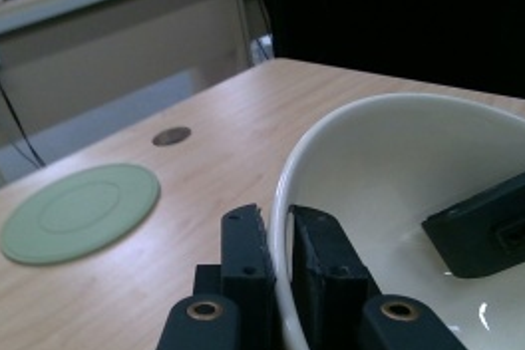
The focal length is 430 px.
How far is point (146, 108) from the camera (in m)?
1.781
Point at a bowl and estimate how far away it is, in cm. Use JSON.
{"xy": [400, 154], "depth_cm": 13.5}
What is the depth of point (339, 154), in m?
0.127
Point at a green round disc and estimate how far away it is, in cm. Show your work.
Location: (90, 205)
Endpoints: (1, 245), (158, 182)
Size in the image = √((158 − 1)² + (245 − 182)²) = 169 px
True size ≈ 15.6 cm
Distance = focal length × true size ÷ size in the image = 430 × 15.6 ÷ 169 = 39.7 cm
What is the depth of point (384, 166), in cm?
13.7
